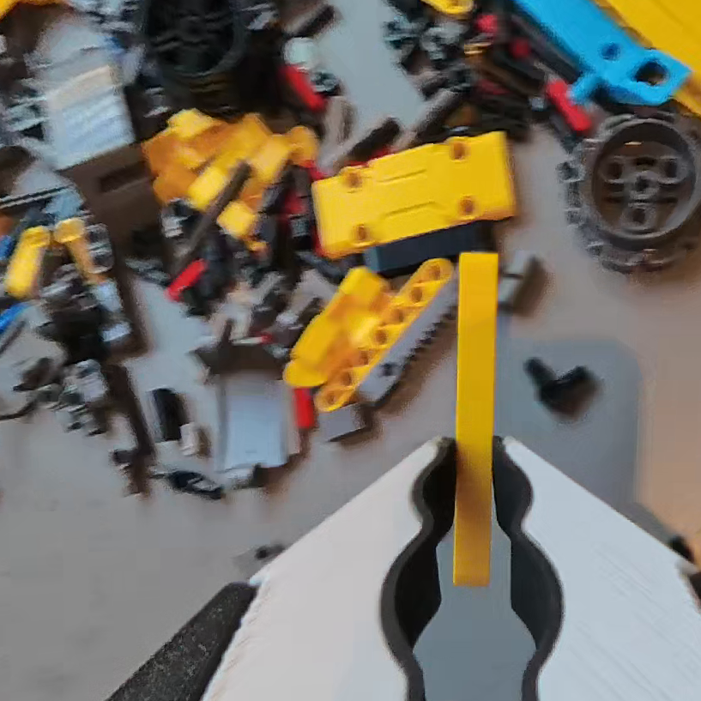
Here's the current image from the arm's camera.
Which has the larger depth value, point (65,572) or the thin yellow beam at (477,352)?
point (65,572)
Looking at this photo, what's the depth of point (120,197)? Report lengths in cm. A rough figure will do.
25
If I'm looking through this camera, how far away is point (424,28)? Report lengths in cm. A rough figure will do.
23
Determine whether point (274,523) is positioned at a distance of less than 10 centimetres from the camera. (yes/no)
no
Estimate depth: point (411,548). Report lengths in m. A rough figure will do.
0.10
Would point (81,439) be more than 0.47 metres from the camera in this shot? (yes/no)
no
